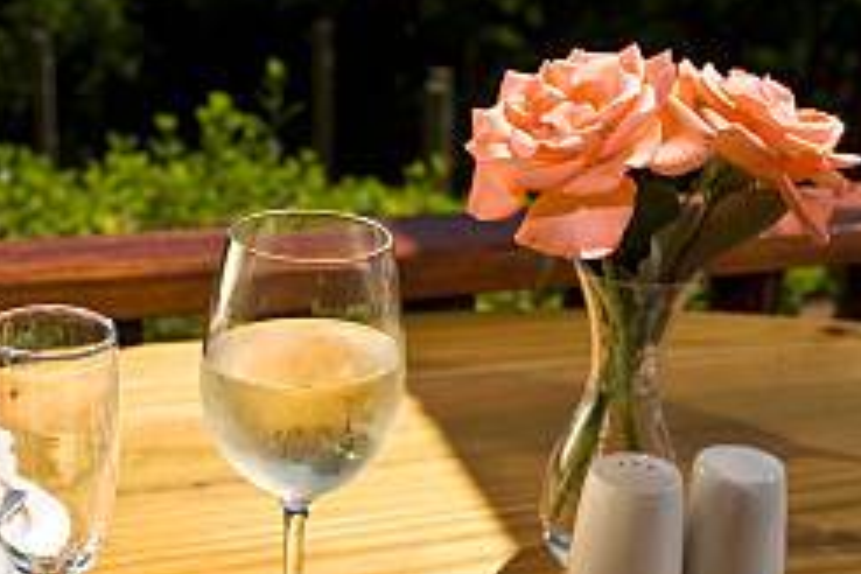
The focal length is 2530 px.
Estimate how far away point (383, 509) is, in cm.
126.5
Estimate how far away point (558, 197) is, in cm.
108.1
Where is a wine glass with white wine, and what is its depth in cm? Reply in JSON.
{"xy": [302, 365], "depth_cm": 106.1}
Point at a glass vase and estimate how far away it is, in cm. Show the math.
Location: (614, 390)
Opposite edges: (558, 561), (645, 278)
Size in pixels = √((645 − 558)² + (561 − 278)²) = 296 px
Physical size ≈ 13.6 cm
Distance = focal length × physical size ÷ size in pixels = 2530 × 13.6 ÷ 296 = 116.2 cm
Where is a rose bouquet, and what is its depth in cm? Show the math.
Location: (642, 211)
Opposite edges: (551, 551), (691, 64)
Size in pixels = √((691 − 551)² + (551 − 64)²) = 507 px
Physical size ≈ 21.7 cm
Distance = focal length × physical size ÷ size in pixels = 2530 × 21.7 ÷ 507 = 108.3 cm
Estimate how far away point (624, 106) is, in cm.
107.0
